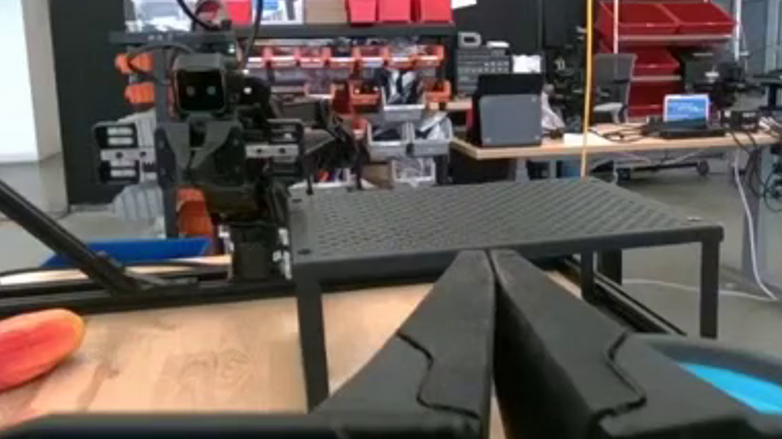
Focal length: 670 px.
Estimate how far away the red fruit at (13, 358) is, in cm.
62.9
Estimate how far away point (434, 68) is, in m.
2.716
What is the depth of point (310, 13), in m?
2.640
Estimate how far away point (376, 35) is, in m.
2.645
